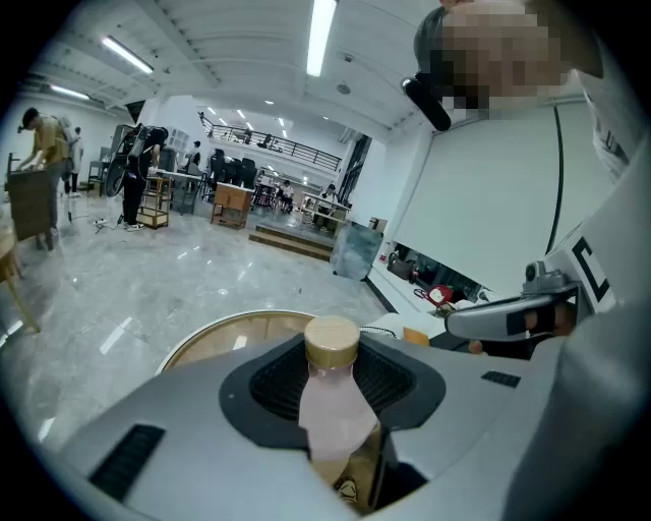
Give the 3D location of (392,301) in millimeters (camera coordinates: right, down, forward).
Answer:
(730, 480, 1623)

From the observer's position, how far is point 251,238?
7.498 feet

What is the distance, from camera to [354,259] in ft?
6.952

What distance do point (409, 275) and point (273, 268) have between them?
5.126 feet

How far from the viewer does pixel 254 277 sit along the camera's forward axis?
139.4 cm

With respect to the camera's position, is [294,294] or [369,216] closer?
[294,294]

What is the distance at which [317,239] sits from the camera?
2.912 m

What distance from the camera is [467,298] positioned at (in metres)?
1.140

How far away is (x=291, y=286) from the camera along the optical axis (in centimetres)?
148.7

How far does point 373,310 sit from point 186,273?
1.811m

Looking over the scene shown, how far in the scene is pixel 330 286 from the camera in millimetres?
1768

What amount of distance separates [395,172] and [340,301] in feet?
7.018

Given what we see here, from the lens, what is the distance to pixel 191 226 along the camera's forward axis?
1916 mm

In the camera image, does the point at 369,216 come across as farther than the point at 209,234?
Yes

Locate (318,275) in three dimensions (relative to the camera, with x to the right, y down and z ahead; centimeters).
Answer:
(-10.6, 20.9, 196.7)

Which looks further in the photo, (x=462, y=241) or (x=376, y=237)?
(x=376, y=237)

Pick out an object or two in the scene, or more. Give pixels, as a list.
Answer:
- pink container [331,402]

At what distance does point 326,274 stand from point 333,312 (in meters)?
0.815
